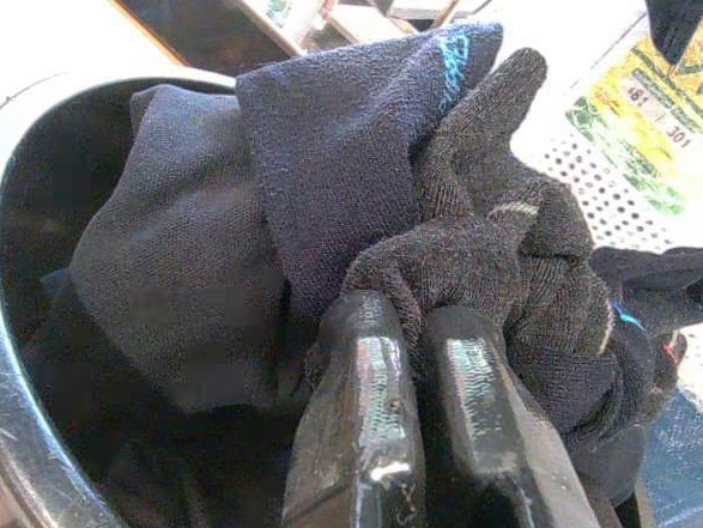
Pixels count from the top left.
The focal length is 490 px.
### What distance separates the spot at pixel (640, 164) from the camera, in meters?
approx. 0.257m

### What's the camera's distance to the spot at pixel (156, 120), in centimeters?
approx. 15.2cm

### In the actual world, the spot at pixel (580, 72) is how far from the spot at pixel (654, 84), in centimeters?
approx. 3.8cm

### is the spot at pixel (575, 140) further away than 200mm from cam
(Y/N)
Y

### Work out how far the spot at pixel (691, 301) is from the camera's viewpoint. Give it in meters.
approx. 0.168m

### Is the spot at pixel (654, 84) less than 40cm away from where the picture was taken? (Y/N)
Y

